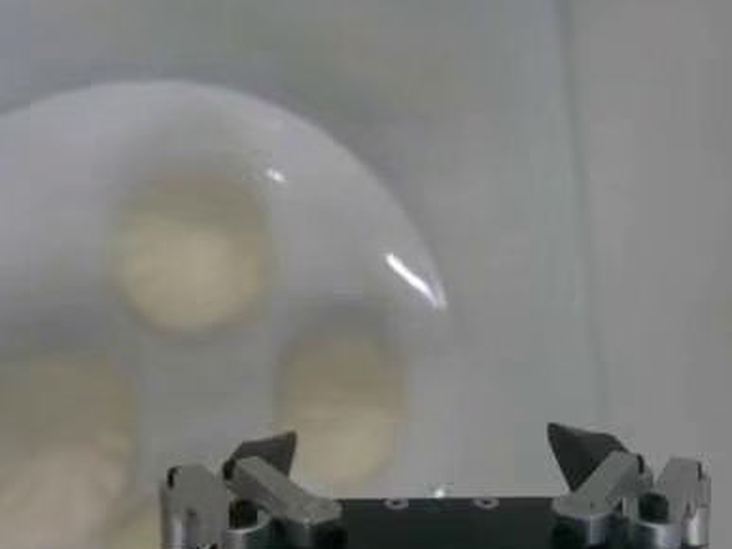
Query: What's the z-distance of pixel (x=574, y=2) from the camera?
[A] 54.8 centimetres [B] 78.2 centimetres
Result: A
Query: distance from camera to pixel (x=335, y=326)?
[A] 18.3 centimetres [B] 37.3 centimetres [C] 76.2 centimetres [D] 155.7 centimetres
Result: B
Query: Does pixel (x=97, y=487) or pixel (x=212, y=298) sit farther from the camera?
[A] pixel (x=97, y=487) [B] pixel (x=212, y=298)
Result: B
